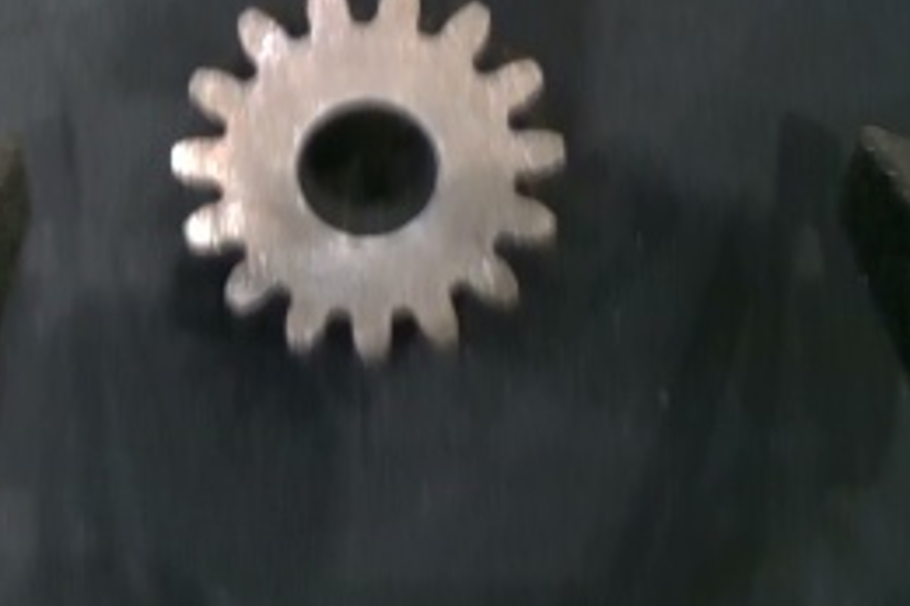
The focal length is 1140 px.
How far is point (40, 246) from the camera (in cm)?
15.0
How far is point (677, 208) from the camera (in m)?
0.146
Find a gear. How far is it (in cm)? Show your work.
Pixel: (372, 75)
Edges: (220, 198), (521, 130)
Span in pixels = √((521 - 220)² + (198 - 130)²) = 309 px
Physical span ≈ 3.3 cm
Distance from the camera = focal length · physical span / span in pixels = 1140 · 3.3 / 309 = 12.2 cm
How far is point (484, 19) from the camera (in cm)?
11.7
